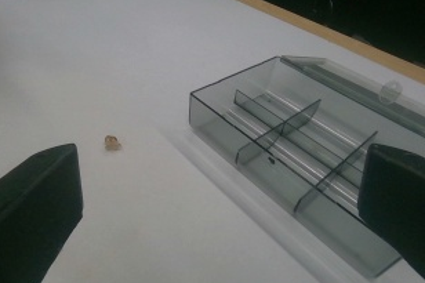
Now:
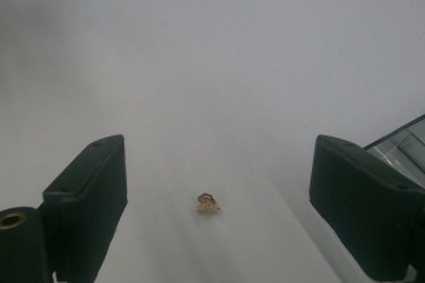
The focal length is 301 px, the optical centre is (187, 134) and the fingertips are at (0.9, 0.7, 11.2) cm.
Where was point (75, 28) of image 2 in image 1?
[9, 59]
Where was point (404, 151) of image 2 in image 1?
[243, 106]
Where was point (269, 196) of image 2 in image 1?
[156, 137]
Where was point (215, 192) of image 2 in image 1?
[117, 136]
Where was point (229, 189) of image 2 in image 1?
[128, 135]
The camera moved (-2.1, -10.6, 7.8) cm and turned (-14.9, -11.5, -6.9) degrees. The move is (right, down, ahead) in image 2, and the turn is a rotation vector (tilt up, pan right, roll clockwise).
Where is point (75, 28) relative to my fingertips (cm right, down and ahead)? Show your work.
Match in image 1: (9, 59)
Lens distortion: small
With the camera's turn undone = (9, 59) rotated by (14.9, 11.5, 6.9) degrees = (83, -39)
Parallax in y = -39 - 28 = -67 px
Pixels from centre = -39 - 134 = -173 px
Depth = (focal length × move down - pixels from centre × move ahead) / parallax = (301 × (-10.6) - (-173) × 7.8) / (-67) = (-3190.6 - (-1349.4)) / (-67) = -1841.2 / (-67) = 27.5 cm
Right of the camera = (x - centre x) × depth / focal length = (75 - 187) × 27.5 / 301 = -10.2 cm
Down from the camera = (y - centre y) × depth / focal length = (28 - 134) × 27.5 / 301 = -9.7 cm
Offset = (right, down, depth) - fingertips = (-10.2, -9.7, 27.5) - (0.9, 0.7, 11.2) = (-11.1, -10.4, 16.3) cm
Between the fingers? no
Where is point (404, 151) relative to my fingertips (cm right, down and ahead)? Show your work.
Match in image 1: (243, 106)
Lens distortion: small
With the camera's turn undone = (243, 106) rotated by (14.9, 11.5, 6.9) degrees = (323, 31)
Parallax in y = 31 - 151 = -120 px
Pixels from centre = 31 - 134 = -103 px
Depth = (focal length × move down - pixels from centre × move ahead) / parallax = (301 × (-10.6) - (-103) × 7.8) / (-120) = (-3190.6 - (-803.4)) / (-120) = -2387.2 / (-120) = 19.9 cm
Right of the camera ≈ 14.6 cm
Down from the camera ≈ 1.1 cm
Offset = (right, down, depth) - fingertips = (14.6, 1.1, 19.9) - (0.9, 0.7, 11.2) = (13.7, 0.4, 8.7) cm
Between the fingers? no
